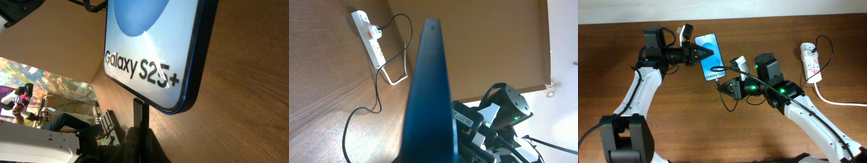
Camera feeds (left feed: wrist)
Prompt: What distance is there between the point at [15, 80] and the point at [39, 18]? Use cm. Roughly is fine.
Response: approximately 189 centimeters

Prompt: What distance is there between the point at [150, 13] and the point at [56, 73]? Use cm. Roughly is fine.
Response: approximately 83 centimeters

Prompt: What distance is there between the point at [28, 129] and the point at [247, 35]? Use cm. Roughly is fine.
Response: approximately 48 centimeters

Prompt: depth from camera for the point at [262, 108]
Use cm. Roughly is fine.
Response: approximately 24 centimeters

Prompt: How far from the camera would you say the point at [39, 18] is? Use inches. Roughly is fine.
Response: approximately 24 inches

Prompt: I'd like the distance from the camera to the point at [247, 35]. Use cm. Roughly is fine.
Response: approximately 29 centimeters

